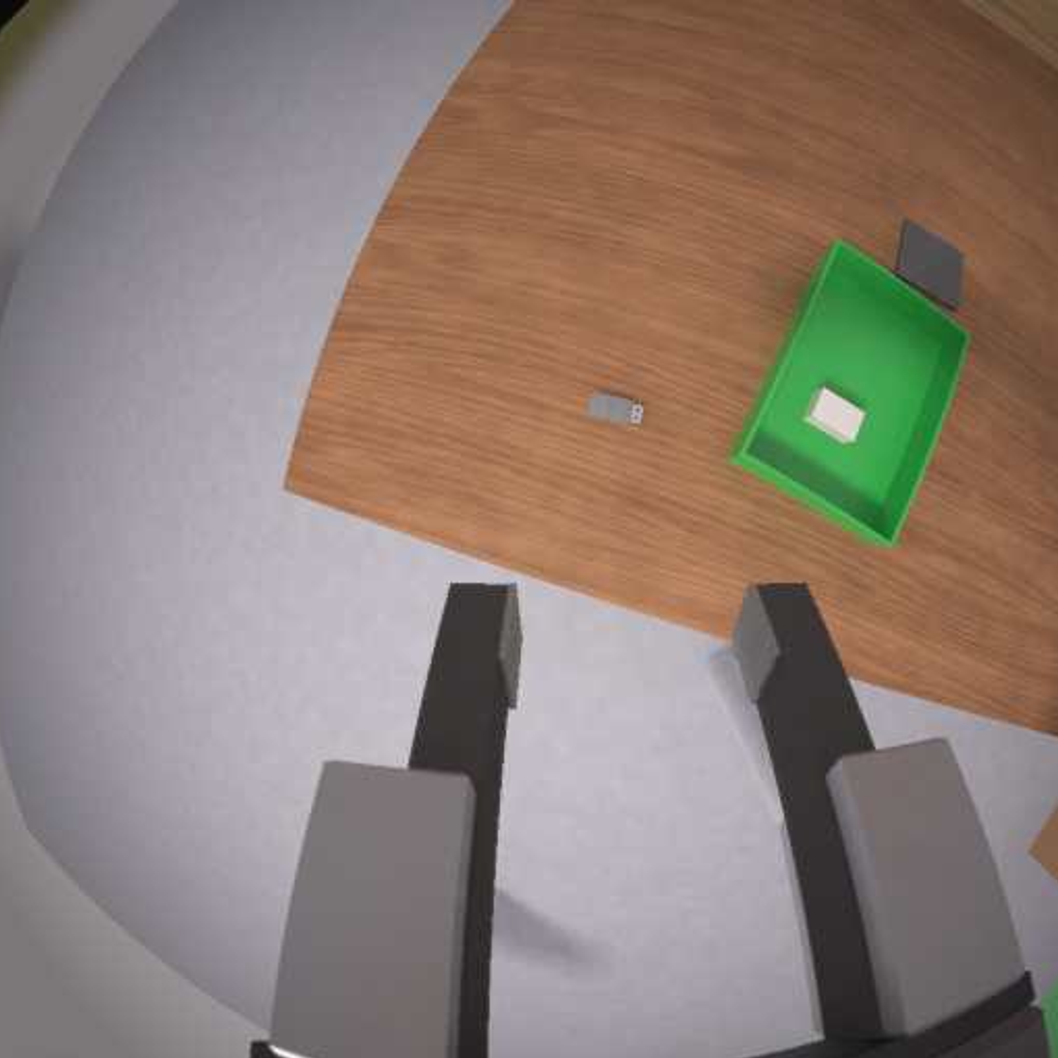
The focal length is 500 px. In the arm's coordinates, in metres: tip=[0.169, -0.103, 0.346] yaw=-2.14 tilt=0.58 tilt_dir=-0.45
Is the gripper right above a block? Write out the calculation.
Block: at (834, 415)
Spot straight below the gripper: (619, 526)
Offset right in the image ~ 0.170 m
Offset up in the image ~ 0.094 m
Image right, in the arm's axes = (cos(yaw), sin(yaw)) = (cos(-2.14), sin(-2.14)) = (-0.539, -0.842)
Image up, in the arm's axes = (-sin(yaw), cos(yaw)) = (0.842, -0.539)
Move = offset right * image right + offset up * image up = 0.170 * (-0.539, -0.842) + 0.094 * (0.842, -0.539) = (-0.012, -0.194) m
Target = tip + move = (0.169, -0.103) + (-0.012, -0.194) = (0.157, -0.297) m
Distance to move = sqrt((-0.012)**2 + (-0.194)**2) = 0.194 m
Lined up (within 0.02 m)? 0.194 >= 0.02, so no
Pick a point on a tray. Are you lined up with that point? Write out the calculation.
Tray: at (870, 368)
Spot straight below the gripper: (619, 526)
Offset right in the image ~ 0.219 m
Offset up in the image ~ 0.145 m
Image right, in the arm's axes = (cos(yaw), sin(yaw)) = (cos(-2.14), sin(-2.14)) = (-0.539, -0.842)
Image up, in the arm's axes = (-sin(yaw), cos(yaw)) = (0.842, -0.539)
Move = offset right * image right + offset up * image up = 0.219 * (-0.539, -0.842) + 0.145 * (0.842, -0.539) = (0.004, -0.263) m
Target = tip + move = (0.169, -0.103) + (0.004, -0.263) = (0.173, -0.366) m
Distance to move = sqrt(0.004**2 + (-0.263)**2) = 0.263 m
Lined up (within 0.02 m)? 0.263 >= 0.02, so no
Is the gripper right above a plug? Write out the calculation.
Plug: at (615, 409)
Spot straight below the gripper: (619, 526)
Offset right in the image ~ -0.005 m
Offset up in the image ~ 0.092 m
Image right, in the arm's axes = (cos(yaw), sin(yaw)) = (cos(-2.14), sin(-2.14)) = (-0.539, -0.842)
Image up, in the arm's axes = (-sin(yaw), cos(yaw)) = (0.842, -0.539)
Move = offset right * image right + offset up * image up = -0.005 * (-0.539, -0.842) + 0.092 * (0.842, -0.539) = (0.080, -0.045) m
Target = tip + move = (0.169, -0.103) + (0.080, -0.045) = (0.249, -0.148) m
Distance to move = sqrt(0.080**2 + (-0.045)**2) = 0.092 m
Lined up (within 0.02 m)? 0.092 >= 0.02, so no
